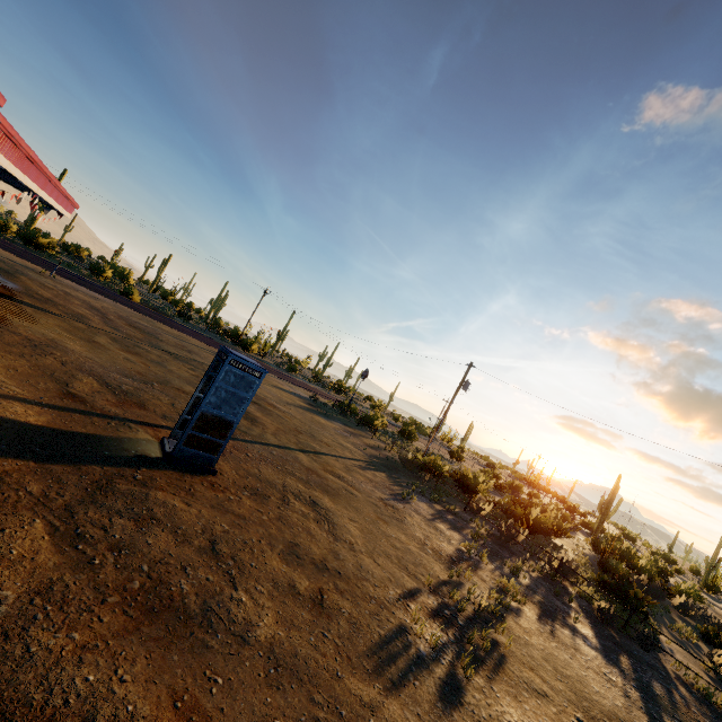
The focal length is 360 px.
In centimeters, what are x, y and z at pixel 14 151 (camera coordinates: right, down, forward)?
(-842, -508, 877)

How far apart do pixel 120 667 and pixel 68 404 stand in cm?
659

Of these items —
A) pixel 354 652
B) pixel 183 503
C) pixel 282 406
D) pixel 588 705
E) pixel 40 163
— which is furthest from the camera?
pixel 282 406

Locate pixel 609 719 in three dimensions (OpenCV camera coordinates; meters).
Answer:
(4.86, 7.00, 7.05)

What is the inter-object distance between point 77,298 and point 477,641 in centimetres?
2479

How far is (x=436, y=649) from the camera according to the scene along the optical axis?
6.29m

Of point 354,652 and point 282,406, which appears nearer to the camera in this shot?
point 354,652

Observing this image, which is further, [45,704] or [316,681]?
[316,681]

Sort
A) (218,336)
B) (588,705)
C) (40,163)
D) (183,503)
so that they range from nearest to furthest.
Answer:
(183,503) → (588,705) → (40,163) → (218,336)

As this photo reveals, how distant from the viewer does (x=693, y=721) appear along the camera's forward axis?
8.96m

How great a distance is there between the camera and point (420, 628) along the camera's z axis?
662cm

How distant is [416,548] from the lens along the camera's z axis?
35.0 feet

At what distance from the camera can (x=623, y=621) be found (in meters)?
13.7

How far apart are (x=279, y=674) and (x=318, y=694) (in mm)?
525

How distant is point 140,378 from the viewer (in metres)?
12.9

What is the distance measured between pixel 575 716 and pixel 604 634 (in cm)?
717

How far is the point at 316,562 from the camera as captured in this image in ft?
23.1

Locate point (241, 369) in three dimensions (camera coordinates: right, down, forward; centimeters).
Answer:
(-272, 19, 824)

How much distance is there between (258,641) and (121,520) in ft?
8.72

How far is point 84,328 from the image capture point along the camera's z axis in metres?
15.6

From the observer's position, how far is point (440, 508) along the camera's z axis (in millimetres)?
17328

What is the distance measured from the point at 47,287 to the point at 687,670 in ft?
108

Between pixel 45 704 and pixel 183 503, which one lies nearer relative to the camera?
pixel 45 704
